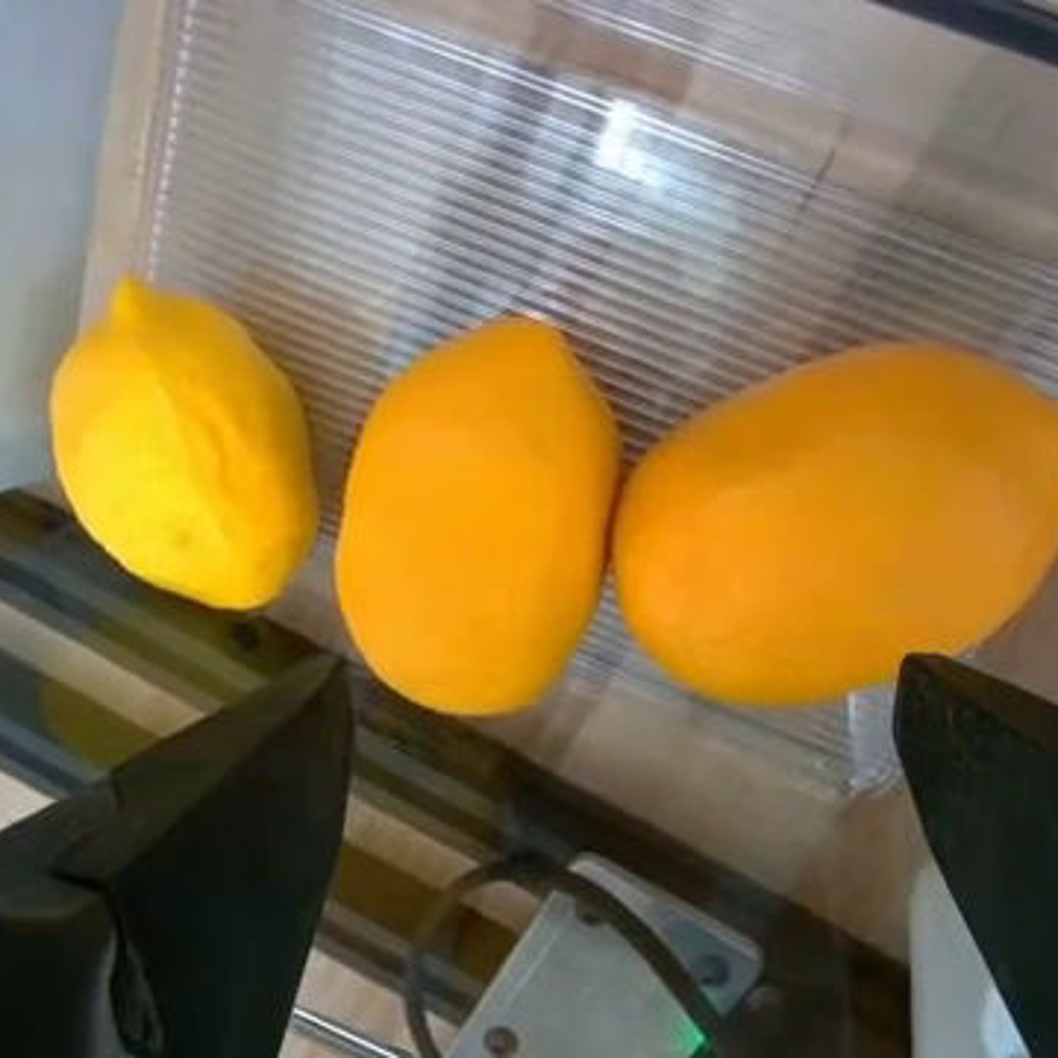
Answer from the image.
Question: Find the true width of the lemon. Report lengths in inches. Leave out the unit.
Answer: 2.4

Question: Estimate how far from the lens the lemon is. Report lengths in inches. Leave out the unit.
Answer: 7.2

